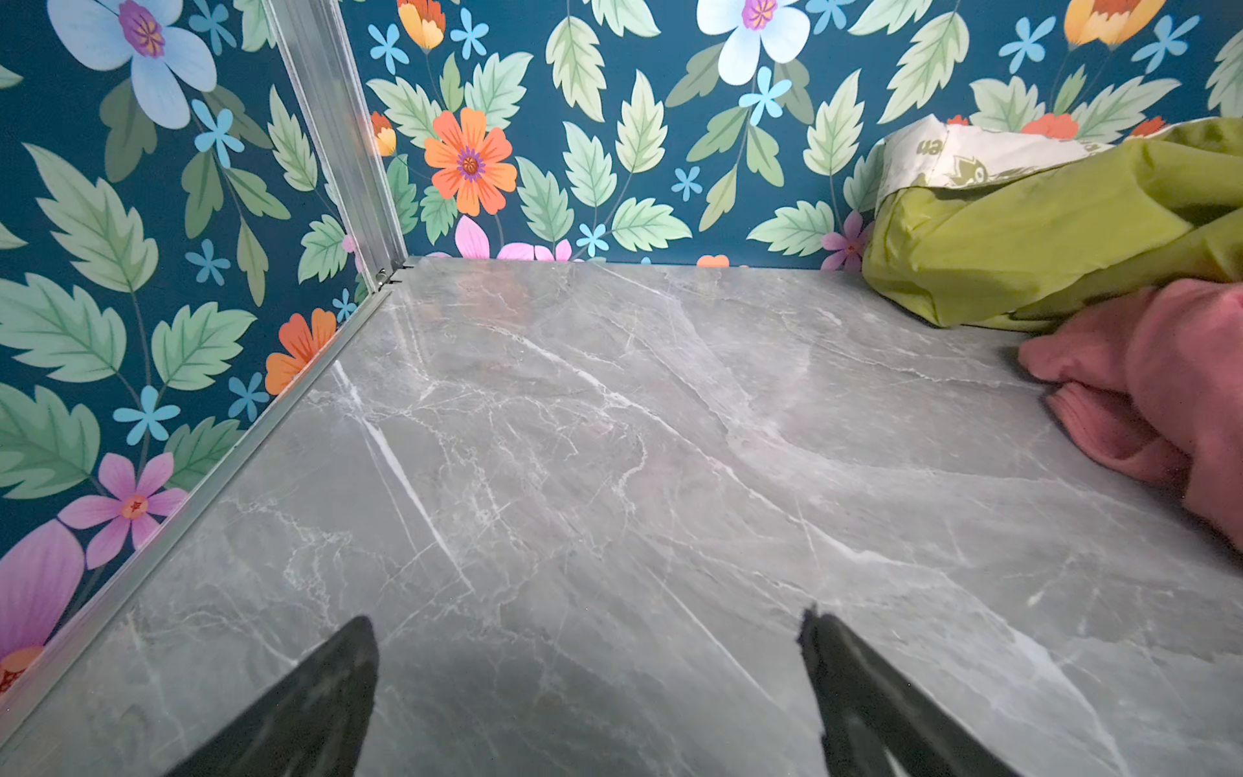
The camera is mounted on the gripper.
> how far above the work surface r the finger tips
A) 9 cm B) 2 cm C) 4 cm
A)
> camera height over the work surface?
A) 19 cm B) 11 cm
A)
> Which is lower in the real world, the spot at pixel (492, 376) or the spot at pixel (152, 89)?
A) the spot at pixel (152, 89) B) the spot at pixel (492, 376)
B)
